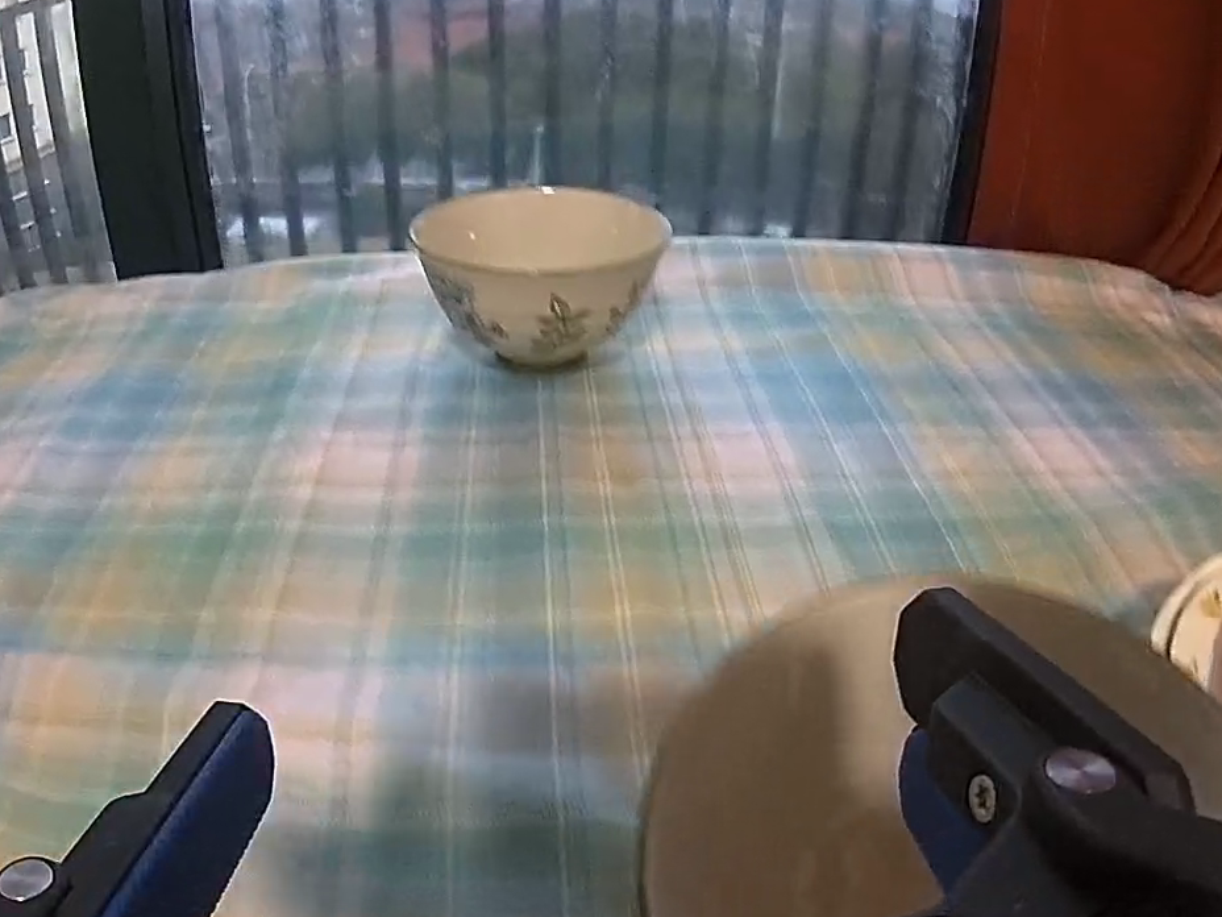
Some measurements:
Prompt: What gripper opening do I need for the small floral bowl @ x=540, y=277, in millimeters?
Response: 102 mm.

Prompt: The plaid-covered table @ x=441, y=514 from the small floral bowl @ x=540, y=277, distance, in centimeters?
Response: 10.7 cm.

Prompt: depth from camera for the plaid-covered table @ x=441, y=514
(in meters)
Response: 0.311 m.

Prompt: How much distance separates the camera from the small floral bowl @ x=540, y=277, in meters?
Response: 0.333 m.

